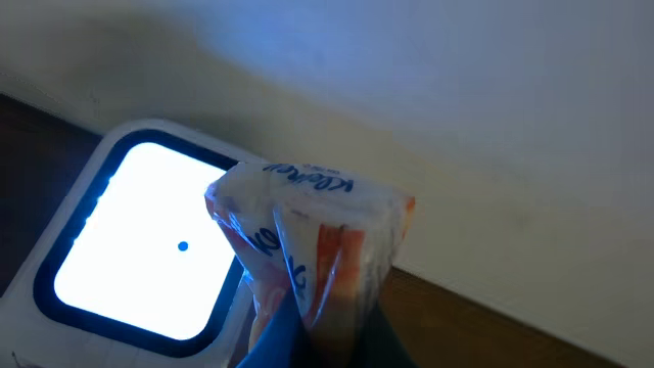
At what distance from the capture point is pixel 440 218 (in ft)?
0.708

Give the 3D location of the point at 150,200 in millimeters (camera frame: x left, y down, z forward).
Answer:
(76, 8, 145)

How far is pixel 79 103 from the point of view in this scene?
0.228 metres

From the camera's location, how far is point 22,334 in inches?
4.79

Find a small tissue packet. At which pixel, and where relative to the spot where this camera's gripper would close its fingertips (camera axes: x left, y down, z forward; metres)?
(317, 235), offset (0.001, -0.023, -0.022)

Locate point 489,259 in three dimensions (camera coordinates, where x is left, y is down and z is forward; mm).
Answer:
(-117, 54, 233)

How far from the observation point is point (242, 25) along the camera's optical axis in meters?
0.156

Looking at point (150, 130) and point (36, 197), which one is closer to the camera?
point (150, 130)

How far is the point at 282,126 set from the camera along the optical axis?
0.639ft

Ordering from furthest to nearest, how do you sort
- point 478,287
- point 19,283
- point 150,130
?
point 478,287 > point 150,130 > point 19,283

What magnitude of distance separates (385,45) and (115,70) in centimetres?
16.1

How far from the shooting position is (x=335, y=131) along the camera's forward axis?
0.614ft

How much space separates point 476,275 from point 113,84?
0.285 meters

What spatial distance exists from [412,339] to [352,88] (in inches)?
7.08

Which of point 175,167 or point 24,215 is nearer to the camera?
point 175,167

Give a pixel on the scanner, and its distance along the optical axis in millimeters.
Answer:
(133, 245), 138 millimeters

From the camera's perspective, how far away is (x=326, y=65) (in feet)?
0.524

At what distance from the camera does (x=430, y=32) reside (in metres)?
0.137

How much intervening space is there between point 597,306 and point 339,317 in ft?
0.880
